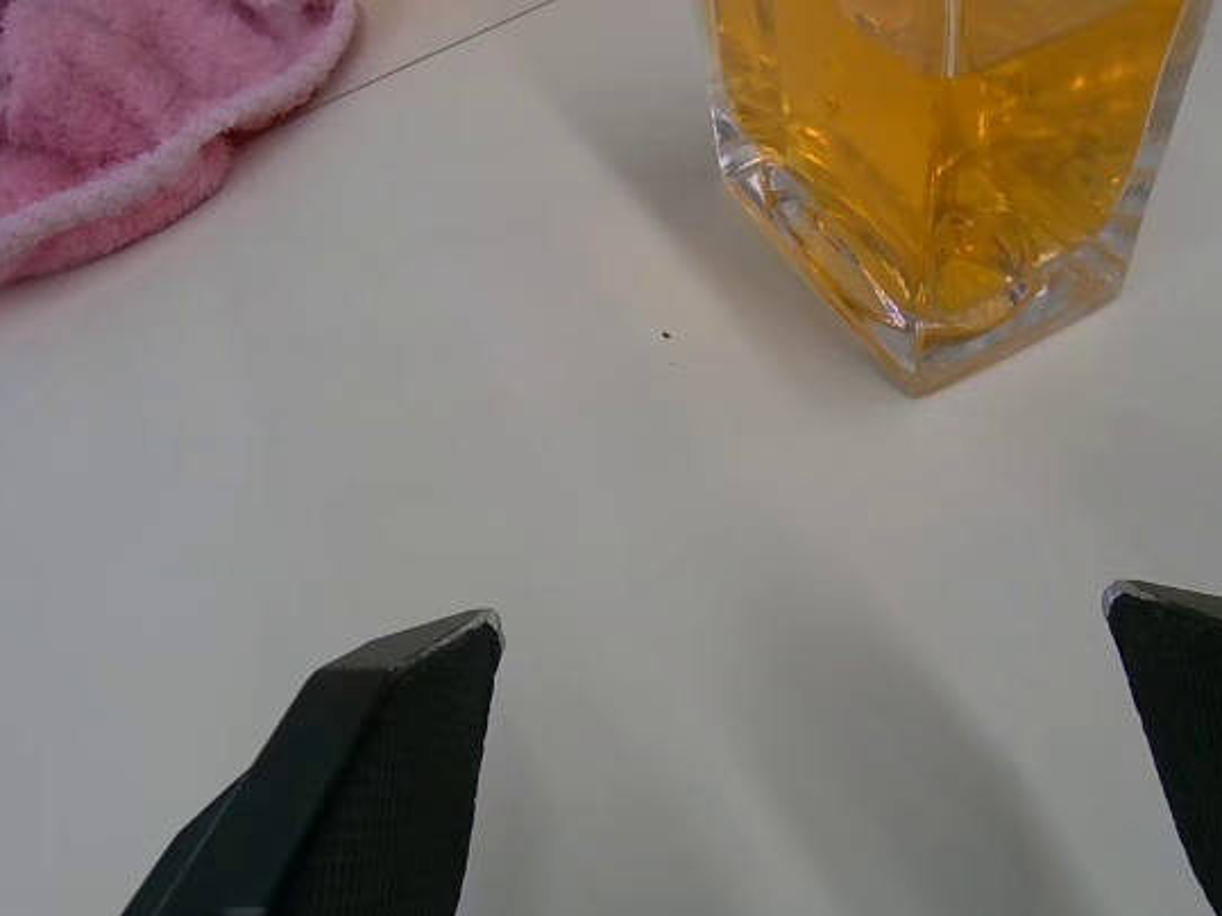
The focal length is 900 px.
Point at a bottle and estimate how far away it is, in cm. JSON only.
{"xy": [946, 159], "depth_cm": 14.0}
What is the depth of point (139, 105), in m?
0.25
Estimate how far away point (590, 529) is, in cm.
16.6
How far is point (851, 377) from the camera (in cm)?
17.7
